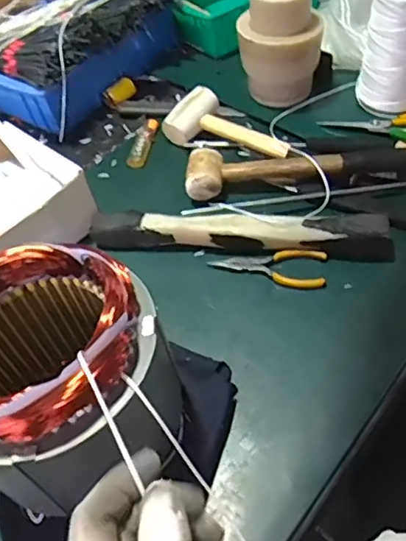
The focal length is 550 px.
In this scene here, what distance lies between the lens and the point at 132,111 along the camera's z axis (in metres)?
0.780

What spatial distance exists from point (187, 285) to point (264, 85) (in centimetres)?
31.9

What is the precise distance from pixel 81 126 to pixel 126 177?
0.153 meters

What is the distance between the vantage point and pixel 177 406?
444 millimetres

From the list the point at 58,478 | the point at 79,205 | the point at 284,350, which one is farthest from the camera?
the point at 79,205

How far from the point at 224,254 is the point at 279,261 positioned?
6.1cm

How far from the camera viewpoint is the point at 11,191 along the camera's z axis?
0.666 metres

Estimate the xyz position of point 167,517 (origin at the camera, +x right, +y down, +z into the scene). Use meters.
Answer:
(-0.017, 0.119, 0.279)

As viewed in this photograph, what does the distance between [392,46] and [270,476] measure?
1.664 feet

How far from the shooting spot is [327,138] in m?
0.688

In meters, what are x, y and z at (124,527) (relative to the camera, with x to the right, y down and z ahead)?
(-0.041, 0.134, 0.305)

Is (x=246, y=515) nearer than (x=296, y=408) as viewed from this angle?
Yes

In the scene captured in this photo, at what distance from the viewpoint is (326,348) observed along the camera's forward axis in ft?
1.693

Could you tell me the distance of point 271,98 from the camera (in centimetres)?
74.1

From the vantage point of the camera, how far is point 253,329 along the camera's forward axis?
1.759 feet

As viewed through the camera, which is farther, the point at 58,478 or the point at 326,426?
the point at 326,426

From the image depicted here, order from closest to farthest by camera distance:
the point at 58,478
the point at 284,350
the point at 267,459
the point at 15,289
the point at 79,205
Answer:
1. the point at 58,478
2. the point at 15,289
3. the point at 267,459
4. the point at 284,350
5. the point at 79,205

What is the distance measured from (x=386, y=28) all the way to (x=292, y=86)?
0.143 m

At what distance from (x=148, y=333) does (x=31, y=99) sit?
51.4cm

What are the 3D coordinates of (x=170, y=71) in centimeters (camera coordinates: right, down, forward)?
(-5.2, -32.1, 86.2)

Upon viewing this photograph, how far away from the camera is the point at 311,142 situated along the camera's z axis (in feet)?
2.263

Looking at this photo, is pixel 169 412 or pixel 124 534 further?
pixel 169 412

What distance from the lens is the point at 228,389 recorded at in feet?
1.584
